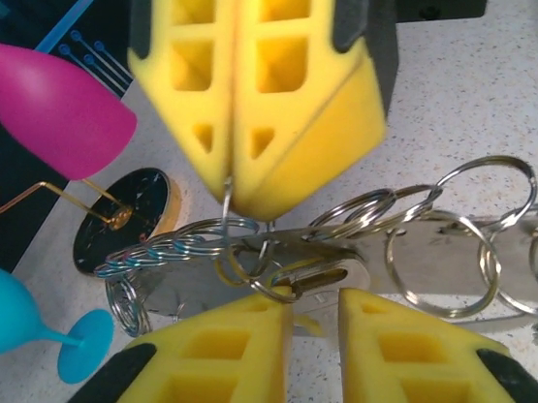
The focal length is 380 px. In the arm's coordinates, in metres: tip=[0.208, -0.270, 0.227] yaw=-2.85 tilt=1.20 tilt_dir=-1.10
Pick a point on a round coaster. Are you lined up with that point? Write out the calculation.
Round coaster: at (126, 229)
Going straight down, the gripper lands at: (315, 308)
Gap right in the picture ≈ -0.335 m
Gap up in the picture ≈ 0.199 m
Picture right, in the arm's axes = (cos(yaw), sin(yaw)) = (cos(-2.85), sin(-2.85)) = (-0.958, -0.287)
Picture up, in the arm's axes = (-sin(yaw), cos(yaw)) = (0.287, -0.958)
Move = gap right × picture right + gap up × picture up = -0.335 × (-0.958, -0.287) + 0.199 × (0.287, -0.958) = (0.378, -0.094) m
Goal = tip + move = (0.208, -0.270) + (0.378, -0.094) = (0.586, -0.364) m
Distance to move = √(0.378² + (-0.094)²) = 0.390 m
Lined up (within 0.02 m)? 0.390 ≥ 0.02, so no
